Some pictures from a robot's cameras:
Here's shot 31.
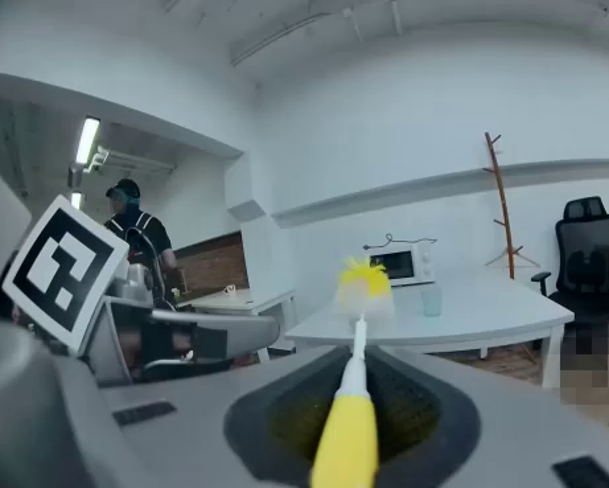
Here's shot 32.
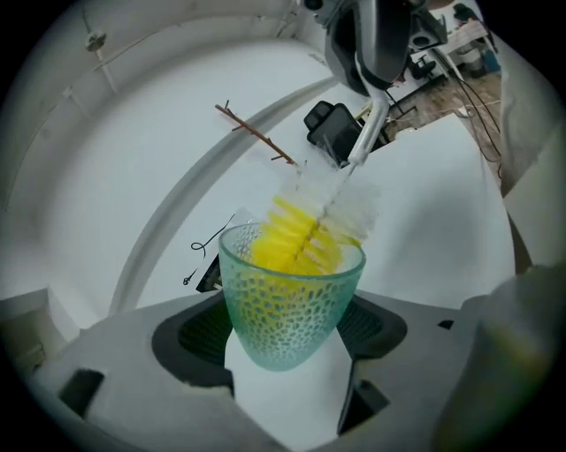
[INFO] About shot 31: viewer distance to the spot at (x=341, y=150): 1.6 m
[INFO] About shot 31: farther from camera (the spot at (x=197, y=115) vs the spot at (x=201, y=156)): The spot at (x=201, y=156)
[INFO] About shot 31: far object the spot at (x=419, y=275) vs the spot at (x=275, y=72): The spot at (x=275, y=72)
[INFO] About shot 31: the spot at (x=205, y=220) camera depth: 2.7 m
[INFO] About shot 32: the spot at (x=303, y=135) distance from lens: 1.3 m
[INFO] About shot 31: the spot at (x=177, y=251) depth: 3.2 m
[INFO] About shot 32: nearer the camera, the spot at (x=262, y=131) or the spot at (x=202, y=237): The spot at (x=202, y=237)
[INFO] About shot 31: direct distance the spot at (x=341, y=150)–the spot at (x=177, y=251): 3.1 m
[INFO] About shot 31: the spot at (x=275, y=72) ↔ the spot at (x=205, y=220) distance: 2.0 m
